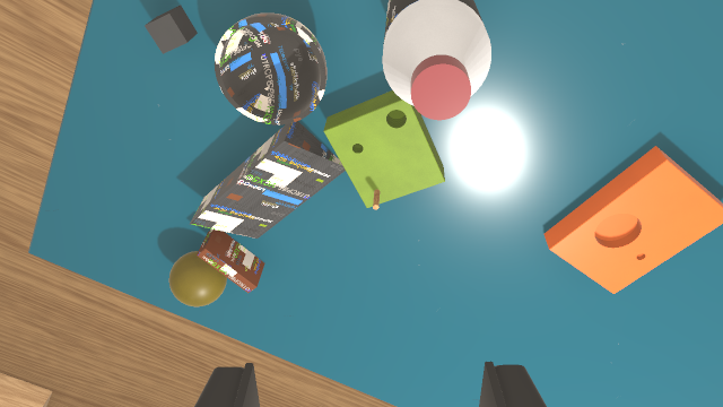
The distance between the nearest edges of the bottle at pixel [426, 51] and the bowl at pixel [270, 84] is 1.9 in.
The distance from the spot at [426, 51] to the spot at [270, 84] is 7.2 in.
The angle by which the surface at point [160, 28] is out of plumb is 90°.
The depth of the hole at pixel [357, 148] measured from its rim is 0.3 in.
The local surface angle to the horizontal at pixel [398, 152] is 0°.
